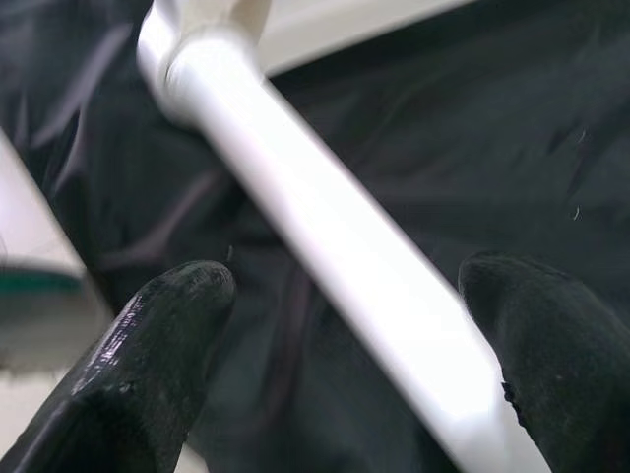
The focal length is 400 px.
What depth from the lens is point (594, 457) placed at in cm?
6.1

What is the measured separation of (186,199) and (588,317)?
6.47 inches

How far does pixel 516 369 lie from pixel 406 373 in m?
0.066

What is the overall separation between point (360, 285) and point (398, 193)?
2.12 inches

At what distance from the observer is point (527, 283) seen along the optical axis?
7.8 centimetres

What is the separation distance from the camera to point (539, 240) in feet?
0.557

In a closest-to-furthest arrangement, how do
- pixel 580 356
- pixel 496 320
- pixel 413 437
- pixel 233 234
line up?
pixel 580 356 < pixel 496 320 < pixel 413 437 < pixel 233 234

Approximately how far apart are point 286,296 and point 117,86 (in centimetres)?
17.2

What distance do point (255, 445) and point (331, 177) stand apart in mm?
106

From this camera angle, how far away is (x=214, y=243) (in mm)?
174

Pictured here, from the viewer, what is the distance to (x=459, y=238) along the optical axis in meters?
0.168

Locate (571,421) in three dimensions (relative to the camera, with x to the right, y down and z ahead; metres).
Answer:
(0.041, 0.030, 0.063)

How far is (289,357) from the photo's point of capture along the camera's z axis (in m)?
0.146

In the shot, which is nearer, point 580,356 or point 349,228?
point 580,356

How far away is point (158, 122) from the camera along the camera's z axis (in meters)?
0.215

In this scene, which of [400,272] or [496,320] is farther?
[400,272]

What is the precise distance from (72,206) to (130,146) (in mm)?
48

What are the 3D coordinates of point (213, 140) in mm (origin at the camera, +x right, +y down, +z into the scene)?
(-51, -47, 201)

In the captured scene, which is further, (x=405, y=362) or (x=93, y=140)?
(x=93, y=140)

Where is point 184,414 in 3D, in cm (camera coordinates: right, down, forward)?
(-2.3, 3.3, 7.1)

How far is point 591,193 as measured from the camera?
18.6cm

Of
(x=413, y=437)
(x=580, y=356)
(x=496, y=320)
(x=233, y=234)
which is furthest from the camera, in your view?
(x=233, y=234)

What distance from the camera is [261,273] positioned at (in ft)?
0.539
